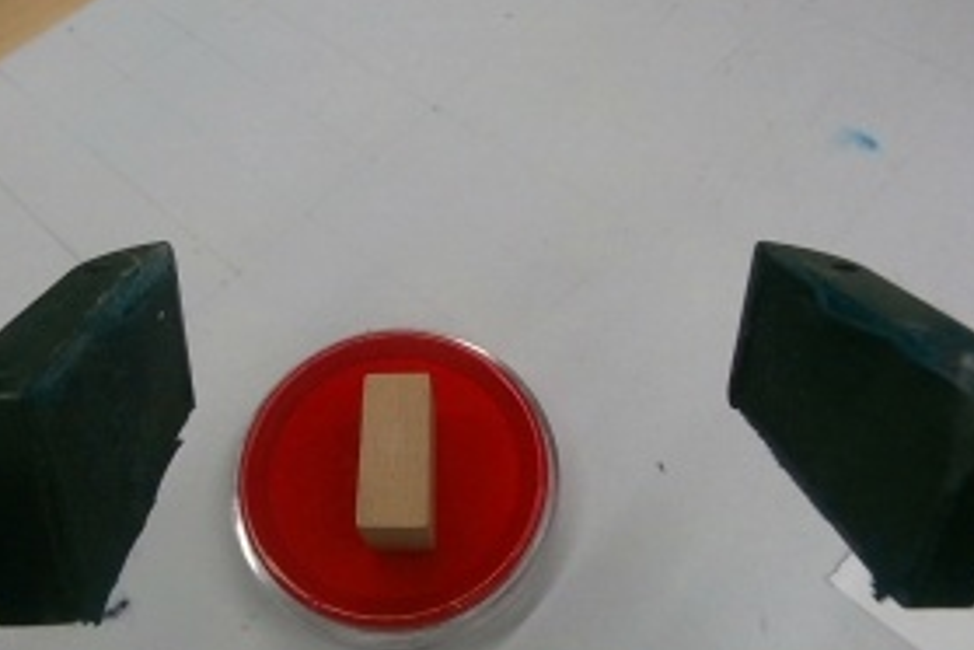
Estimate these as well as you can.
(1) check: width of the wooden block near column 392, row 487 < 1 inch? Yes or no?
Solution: yes
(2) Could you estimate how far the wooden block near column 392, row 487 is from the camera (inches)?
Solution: 6.3
